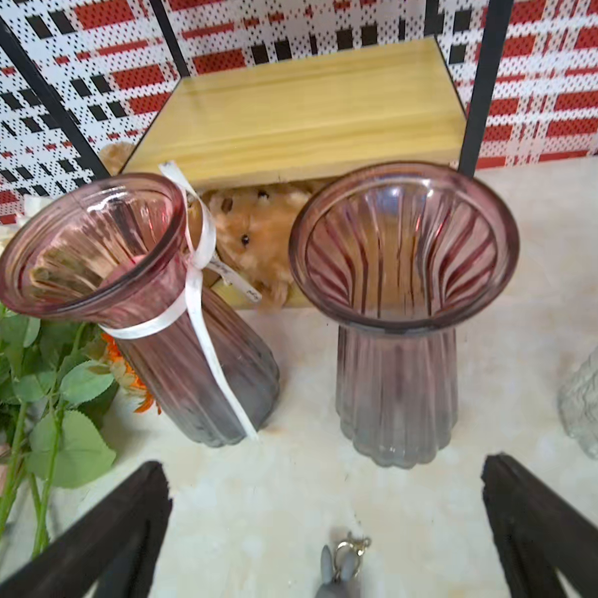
Which way must the camera pan, right or left, for the ribboned vase to leave the frame without ever passing the middle?
=> Right
Would nudging the plush toy rightward in the camera's view give it more room from the ribboned vase?
=> Yes
If this image were spun half a turn, would the gripper appear left of the plush toy?
=> Yes
